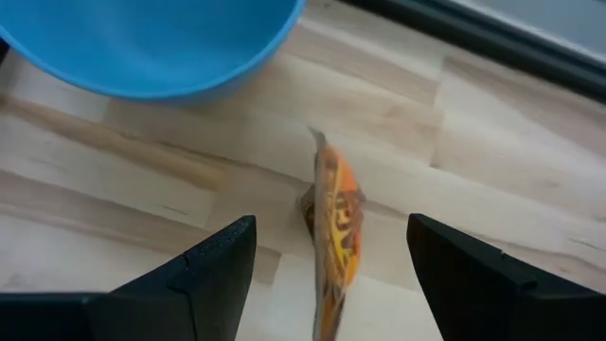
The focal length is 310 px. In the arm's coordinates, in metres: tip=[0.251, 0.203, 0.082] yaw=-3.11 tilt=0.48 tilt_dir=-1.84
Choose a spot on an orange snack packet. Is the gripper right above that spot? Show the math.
Orange snack packet: pixel (335, 223)
Spot straight below the gripper: (330, 226)
Error right in the image: about 0.003 m
Error up in the image: about 0.001 m
Image right, in the arm's axes = (cos(yaw), sin(yaw)) = (cos(-3.11), sin(-3.11)) = (-1.000, -0.032)
Image up, in the arm's axes = (-sin(yaw), cos(yaw)) = (0.032, -1.000)
Move = error right * image right + error up * image up = 0.003 * (-1.000, -0.032) + 0.001 * (0.032, -1.000) = (-0.003, -0.001) m
Goal = tip + move = (0.251, 0.203) + (-0.003, -0.001) = (0.248, 0.202) m
Distance to move = sqrt((-0.003)^2 + (-0.001)^2) = 0.003 m
Lined up (within 0.02 m)? 0.003 < 0.02, so yes
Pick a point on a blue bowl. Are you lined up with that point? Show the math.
Blue bowl: pixel (151, 43)
Spot straight below the gripper: (330, 226)
Error right in the image: about -0.098 m
Error up in the image: about 0.115 m
Image right, in the arm's axes = (cos(yaw), sin(yaw)) = (cos(-3.11), sin(-3.11)) = (-1.000, -0.032)
Image up, in the arm's axes = (-sin(yaw), cos(yaw)) = (0.032, -1.000)
Move = error right * image right + error up * image up = -0.098 * (-1.000, -0.032) + 0.115 * (0.032, -1.000) = (0.102, -0.112) m
Goal = tip + move = (0.251, 0.203) + (0.102, -0.112) = (0.353, 0.091) m
Distance to move = sqrt(0.102^2 + (-0.112)^2) = 0.151 m
Lined up (within 0.02 m)? 0.151 >= 0.02, so no
